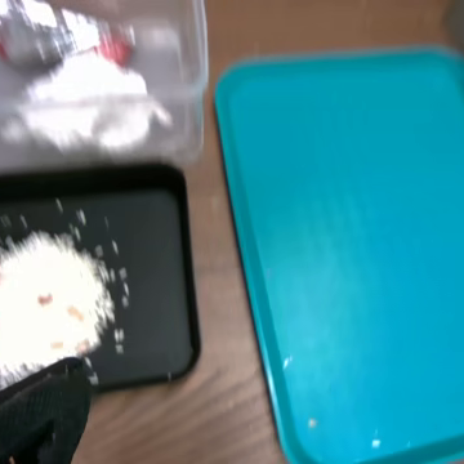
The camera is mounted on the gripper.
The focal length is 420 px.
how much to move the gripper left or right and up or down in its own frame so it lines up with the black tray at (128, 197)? 14.9 centimeters to the left; 6.7 centimeters down
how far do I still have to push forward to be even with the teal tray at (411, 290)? 25.5 centimeters
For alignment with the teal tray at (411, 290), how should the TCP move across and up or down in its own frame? 11.2 centimeters to the right; 14.7 centimeters down
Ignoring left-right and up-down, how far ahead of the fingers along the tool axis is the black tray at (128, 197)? 28.6 centimeters
